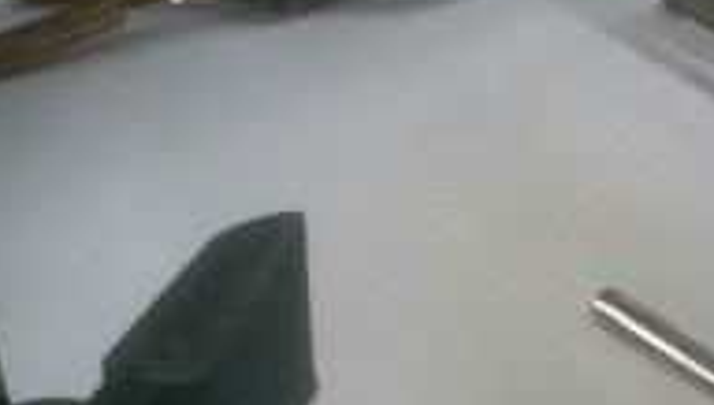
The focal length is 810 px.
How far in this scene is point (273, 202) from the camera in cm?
25.3

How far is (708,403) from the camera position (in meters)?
0.173

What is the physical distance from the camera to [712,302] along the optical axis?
19.1 cm

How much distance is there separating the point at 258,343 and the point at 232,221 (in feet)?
0.563

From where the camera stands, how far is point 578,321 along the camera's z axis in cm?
19.7

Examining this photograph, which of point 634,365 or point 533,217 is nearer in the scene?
point 634,365

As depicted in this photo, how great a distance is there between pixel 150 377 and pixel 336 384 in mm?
135

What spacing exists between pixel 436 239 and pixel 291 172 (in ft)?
0.190

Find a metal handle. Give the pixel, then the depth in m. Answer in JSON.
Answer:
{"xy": [697, 365], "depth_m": 0.180}

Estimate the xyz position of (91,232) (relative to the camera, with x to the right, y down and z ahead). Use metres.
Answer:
(-0.080, 0.009, 0.261)

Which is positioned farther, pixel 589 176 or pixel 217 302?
pixel 589 176

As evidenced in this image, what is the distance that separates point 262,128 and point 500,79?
8.3 cm

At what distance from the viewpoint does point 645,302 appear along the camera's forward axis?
196mm

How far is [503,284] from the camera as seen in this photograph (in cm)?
21.1

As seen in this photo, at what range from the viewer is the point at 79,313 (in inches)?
9.32

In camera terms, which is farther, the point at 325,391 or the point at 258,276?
the point at 325,391

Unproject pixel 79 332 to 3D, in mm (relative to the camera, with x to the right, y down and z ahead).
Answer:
(-74, 36, 232)

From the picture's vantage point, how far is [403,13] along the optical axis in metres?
0.318
